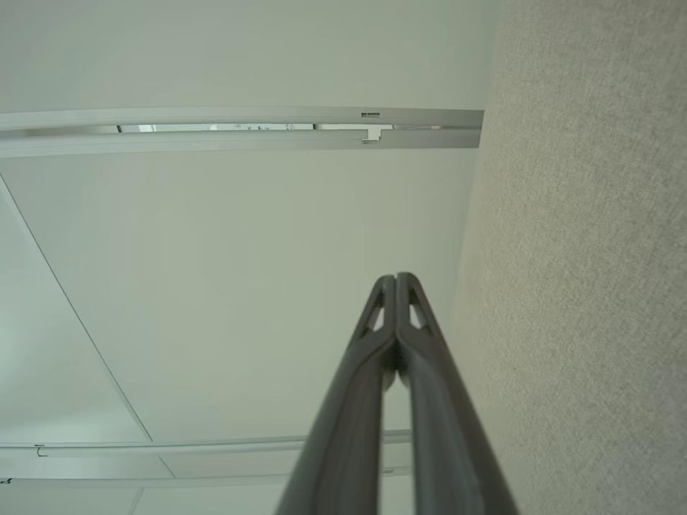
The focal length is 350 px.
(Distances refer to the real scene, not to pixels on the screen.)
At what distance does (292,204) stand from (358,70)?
272 mm

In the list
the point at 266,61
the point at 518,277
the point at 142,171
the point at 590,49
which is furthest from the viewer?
the point at 142,171

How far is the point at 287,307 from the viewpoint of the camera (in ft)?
2.713

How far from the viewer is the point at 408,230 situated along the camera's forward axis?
0.727 m

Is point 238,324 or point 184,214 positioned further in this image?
point 238,324

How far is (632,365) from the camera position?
0.154 metres

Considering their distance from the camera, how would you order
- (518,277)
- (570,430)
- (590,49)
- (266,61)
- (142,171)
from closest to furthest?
(590,49), (570,430), (518,277), (266,61), (142,171)

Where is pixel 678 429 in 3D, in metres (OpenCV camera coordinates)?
(0.143, 0.074, 0.131)

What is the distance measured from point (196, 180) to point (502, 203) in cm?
57.6

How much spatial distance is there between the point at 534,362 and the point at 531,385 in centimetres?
2.1

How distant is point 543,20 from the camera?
23.2 cm

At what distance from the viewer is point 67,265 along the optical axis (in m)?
0.807

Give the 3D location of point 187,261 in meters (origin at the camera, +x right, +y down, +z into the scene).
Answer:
(-0.325, 0.008, 0.779)

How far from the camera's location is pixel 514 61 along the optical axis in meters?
0.283

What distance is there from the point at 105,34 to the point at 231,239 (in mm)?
387

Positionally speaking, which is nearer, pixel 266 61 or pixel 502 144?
pixel 502 144

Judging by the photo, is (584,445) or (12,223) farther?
(12,223)

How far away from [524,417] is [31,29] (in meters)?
0.858

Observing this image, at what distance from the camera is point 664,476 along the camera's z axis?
13.8 cm

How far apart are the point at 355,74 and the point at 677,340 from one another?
1.893ft

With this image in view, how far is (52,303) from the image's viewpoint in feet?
2.839

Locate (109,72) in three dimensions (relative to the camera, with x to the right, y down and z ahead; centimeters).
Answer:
(-38.0, -30.1, 60.2)

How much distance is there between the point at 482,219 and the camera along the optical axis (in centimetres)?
36.5
